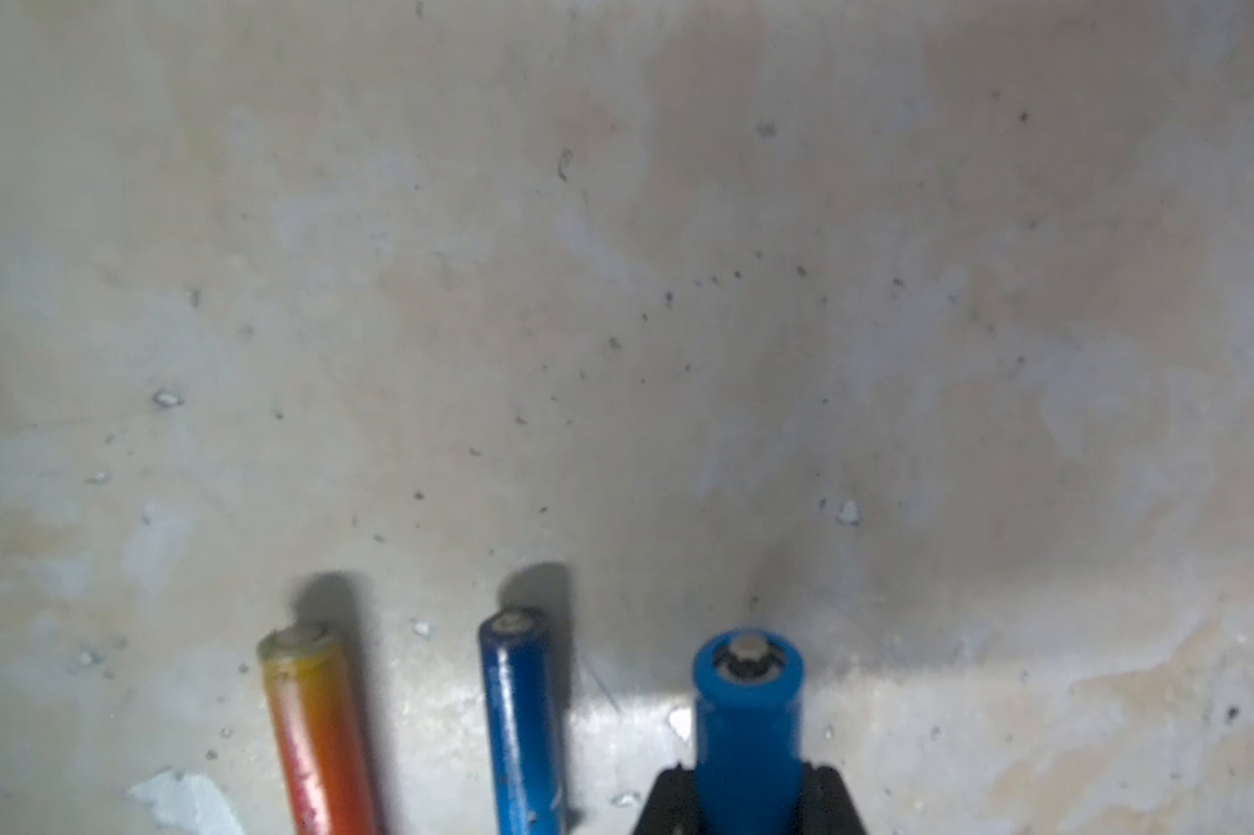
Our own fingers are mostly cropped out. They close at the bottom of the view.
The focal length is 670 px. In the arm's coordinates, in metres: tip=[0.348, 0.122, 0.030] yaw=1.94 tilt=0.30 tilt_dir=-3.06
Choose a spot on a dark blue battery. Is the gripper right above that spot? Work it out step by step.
Dark blue battery: at (524, 751)
Spot straight below the gripper: (720, 810)
Error right in the picture ≈ -0.029 m
Error up in the picture ≈ 0.005 m
Picture right, in the arm's axes = (cos(yaw), sin(yaw)) = (cos(1.94), sin(1.94)) = (-0.361, 0.933)
Picture up, in the arm's axes = (-sin(yaw), cos(yaw)) = (-0.933, -0.361)
Move = error right × picture right + error up × picture up = -0.029 × (-0.361, 0.933) + 0.005 × (-0.933, -0.361) = (0.006, -0.029) m
New position = tip + move = (0.348, 0.122) + (0.006, -0.029) = (0.354, 0.093) m
Distance to move = √(0.006² + (-0.029)²) = 0.030 m
Lined up (within 0.02 m)? 0.030 ≥ 0.02, so no
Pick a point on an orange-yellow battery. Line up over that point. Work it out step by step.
Orange-yellow battery: at (322, 767)
Spot straight below the gripper: (720, 810)
Error right in the picture ≈ -0.057 m
Error up in the picture ≈ 0.004 m
Picture right, in the arm's axes = (cos(yaw), sin(yaw)) = (cos(1.94), sin(1.94)) = (-0.361, 0.933)
Picture up, in the arm's axes = (-sin(yaw), cos(yaw)) = (-0.933, -0.361)
Move = error right × picture right + error up × picture up = -0.057 × (-0.361, 0.933) + 0.004 × (-0.933, -0.361) = (0.017, -0.055) m
New position = tip + move = (0.348, 0.122) + (0.017, -0.055) = (0.365, 0.067) m
Distance to move = √(0.017² + (-0.055)²) = 0.058 m
Lined up before the move (within 0.02 m)? 0.058 ≥ 0.02, so no
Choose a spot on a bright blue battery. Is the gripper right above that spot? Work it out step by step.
Bright blue battery: at (747, 708)
Spot straight below the gripper: (720, 810)
Error right in the picture ≈ 0.001 m
Error up in the picture ≈ 0.024 m
Picture right, in the arm's axes = (cos(yaw), sin(yaw)) = (cos(1.94), sin(1.94)) = (-0.361, 0.933)
Picture up, in the arm's axes = (-sin(yaw), cos(yaw)) = (-0.933, -0.361)
Move = error right × picture right + error up × picture up = 0.001 × (-0.361, 0.933) + 0.024 × (-0.933, -0.361) = (-0.023, -0.008) m
New position = tip + move = (0.348, 0.122) + (-0.023, -0.008) = (0.325, 0.114) m
Distance to move = √((-0.023)² + (-0.008)²) = 0.024 m
Lined up (within 0.02 m)? 0.024 ≥ 0.02, so no
